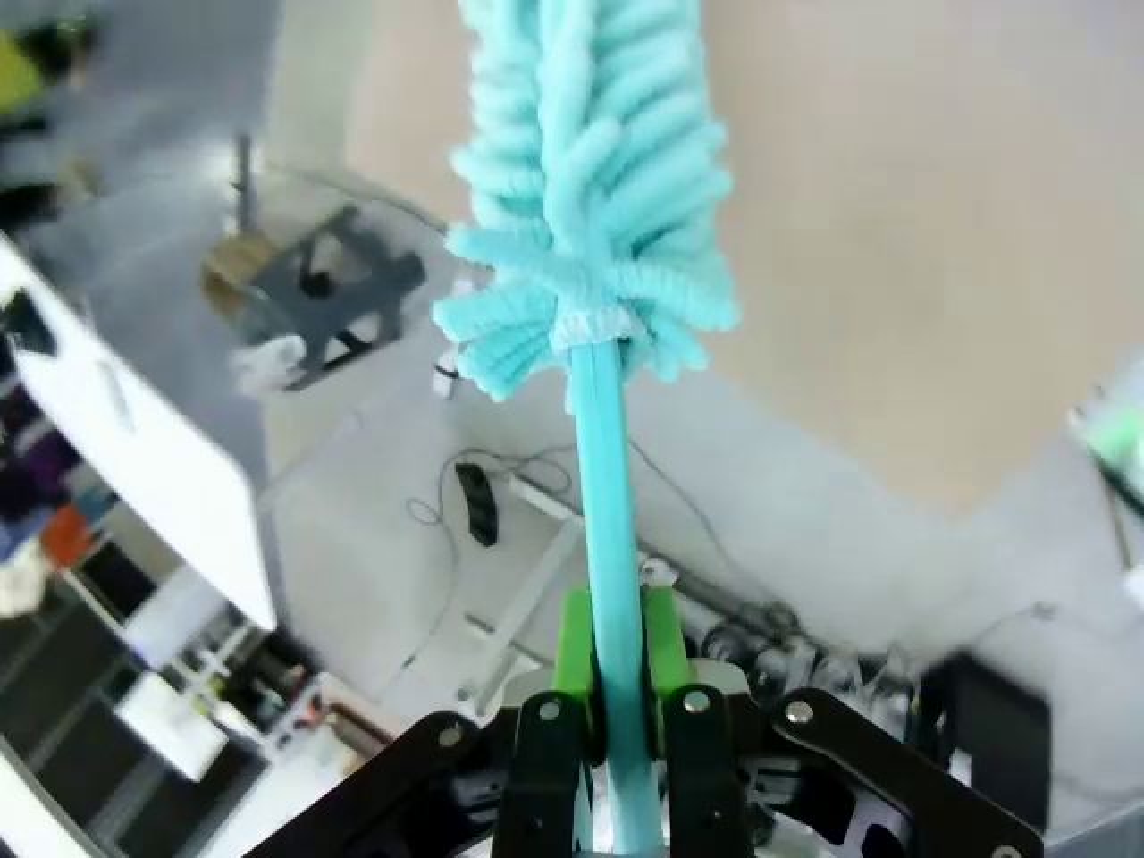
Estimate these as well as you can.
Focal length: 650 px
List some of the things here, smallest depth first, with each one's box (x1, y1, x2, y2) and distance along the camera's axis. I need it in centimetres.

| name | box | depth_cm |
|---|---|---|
| green object | [644, 588, 694, 736] | 11.4 |
| green object | [1085, 408, 1144, 470] | 45.6 |
| white table | [0, 236, 277, 629] | 112.5 |
| white power strip | [433, 279, 475, 400] | 185.6 |

